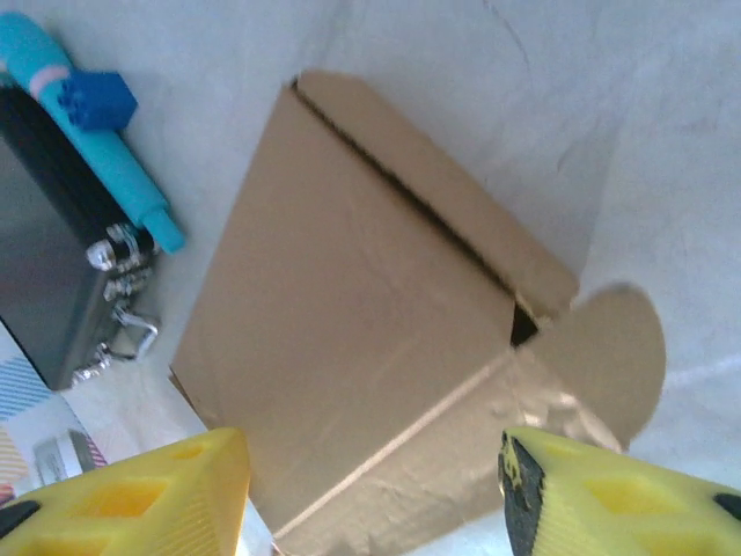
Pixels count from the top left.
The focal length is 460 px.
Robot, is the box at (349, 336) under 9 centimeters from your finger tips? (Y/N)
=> N
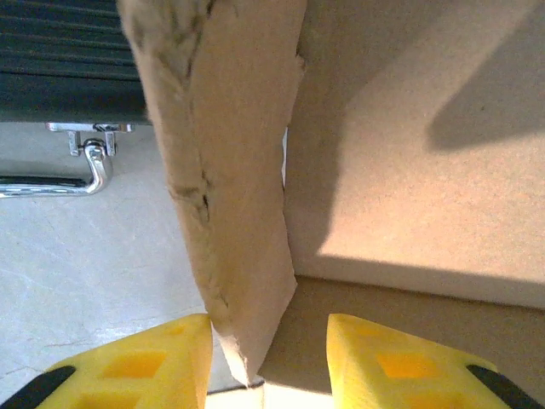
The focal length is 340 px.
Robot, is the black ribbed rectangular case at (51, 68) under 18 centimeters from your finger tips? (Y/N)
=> Y
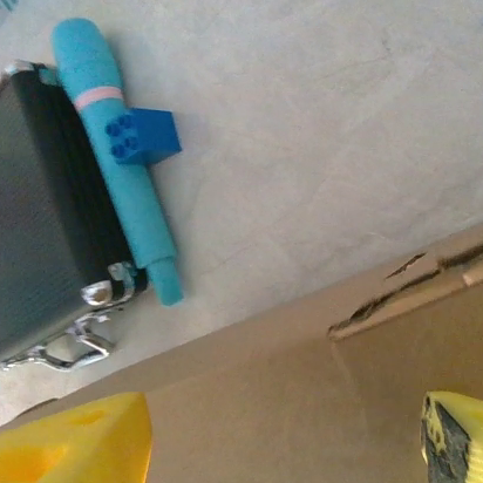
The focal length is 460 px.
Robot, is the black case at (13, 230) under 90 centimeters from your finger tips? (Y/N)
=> Y
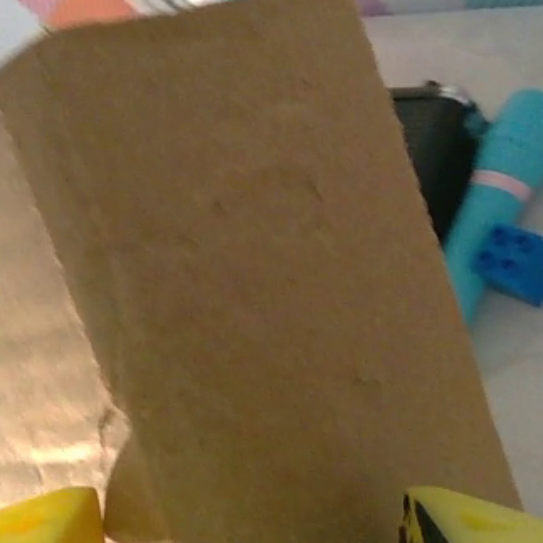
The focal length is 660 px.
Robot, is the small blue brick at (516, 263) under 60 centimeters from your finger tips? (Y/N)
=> Y
